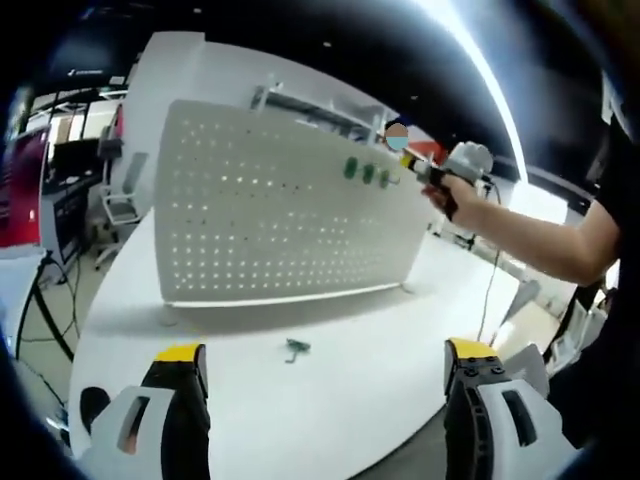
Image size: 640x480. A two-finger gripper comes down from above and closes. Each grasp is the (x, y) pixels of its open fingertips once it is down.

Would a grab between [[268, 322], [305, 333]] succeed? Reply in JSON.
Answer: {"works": false, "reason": "misses"}

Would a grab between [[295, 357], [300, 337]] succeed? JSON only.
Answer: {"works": true}

